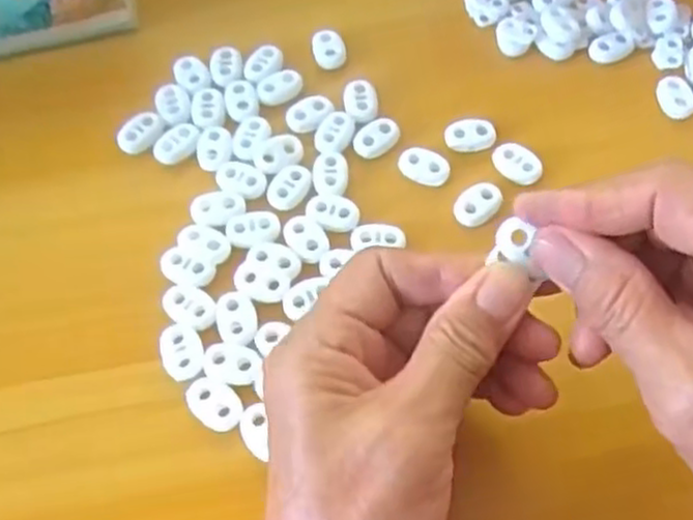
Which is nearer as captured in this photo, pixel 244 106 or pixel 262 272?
pixel 262 272

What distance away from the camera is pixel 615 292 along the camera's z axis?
22.4 centimetres

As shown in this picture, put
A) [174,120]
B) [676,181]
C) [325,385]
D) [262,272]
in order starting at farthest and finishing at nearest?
[174,120], [262,272], [325,385], [676,181]

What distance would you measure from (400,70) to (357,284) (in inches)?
6.59

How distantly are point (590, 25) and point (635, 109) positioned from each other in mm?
48

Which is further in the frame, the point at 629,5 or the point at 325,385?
the point at 629,5

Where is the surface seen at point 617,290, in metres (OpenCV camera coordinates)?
(0.077, 0.009, 0.224)

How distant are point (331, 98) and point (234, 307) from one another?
112mm

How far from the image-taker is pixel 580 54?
379mm

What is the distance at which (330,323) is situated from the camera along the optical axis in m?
0.242

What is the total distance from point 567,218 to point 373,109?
0.151 meters

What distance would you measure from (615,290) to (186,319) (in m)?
0.169

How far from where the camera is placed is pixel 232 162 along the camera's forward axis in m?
0.353

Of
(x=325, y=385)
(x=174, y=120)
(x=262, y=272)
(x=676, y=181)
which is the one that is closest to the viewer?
(x=676, y=181)

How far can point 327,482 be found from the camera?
0.723ft

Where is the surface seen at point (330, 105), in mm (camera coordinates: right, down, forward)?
(-7, -71, 366)

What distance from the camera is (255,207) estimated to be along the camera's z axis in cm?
34.2

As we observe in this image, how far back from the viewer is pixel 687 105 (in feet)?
1.168

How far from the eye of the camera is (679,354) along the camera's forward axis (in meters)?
0.210

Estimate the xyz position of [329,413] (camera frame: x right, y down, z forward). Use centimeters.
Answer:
(-0.5, 4.4, 23.0)

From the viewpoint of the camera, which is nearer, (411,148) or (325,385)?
(325,385)

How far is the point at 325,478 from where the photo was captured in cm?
22.1

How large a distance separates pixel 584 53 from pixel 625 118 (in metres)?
0.040
